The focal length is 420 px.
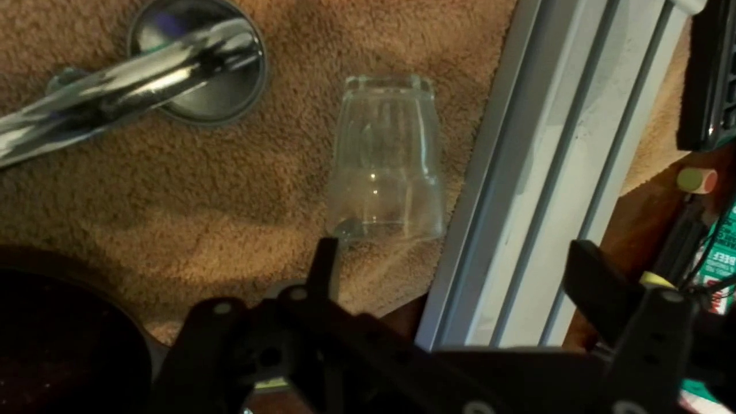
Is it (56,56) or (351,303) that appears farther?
(351,303)

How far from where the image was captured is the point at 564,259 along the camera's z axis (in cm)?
22.7

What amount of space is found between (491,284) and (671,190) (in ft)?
0.739

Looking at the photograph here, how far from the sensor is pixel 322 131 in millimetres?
182

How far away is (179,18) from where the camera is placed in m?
0.140

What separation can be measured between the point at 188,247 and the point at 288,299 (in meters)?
0.078

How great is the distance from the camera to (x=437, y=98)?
20.3cm

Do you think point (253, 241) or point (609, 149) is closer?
point (253, 241)

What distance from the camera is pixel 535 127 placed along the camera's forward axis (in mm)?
191

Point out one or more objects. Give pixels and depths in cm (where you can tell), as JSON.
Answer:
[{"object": "dark bowl", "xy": [63, 345], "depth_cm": 15.3}, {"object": "shiny metal spoon", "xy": [200, 69], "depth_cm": 14.0}, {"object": "clear glass cup", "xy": [388, 161]}]

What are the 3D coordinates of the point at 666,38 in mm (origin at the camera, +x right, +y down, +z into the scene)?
(147, -85, 211)

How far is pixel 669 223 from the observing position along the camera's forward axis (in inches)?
13.59

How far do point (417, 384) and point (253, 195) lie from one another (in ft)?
0.398

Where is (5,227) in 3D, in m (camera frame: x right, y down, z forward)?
(-0.121, 0.006, 0.140)

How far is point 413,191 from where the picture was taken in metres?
0.176

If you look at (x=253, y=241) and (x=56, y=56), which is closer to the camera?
(x=56, y=56)

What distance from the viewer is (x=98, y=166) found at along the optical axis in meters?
0.147

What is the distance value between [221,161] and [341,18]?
7.5cm
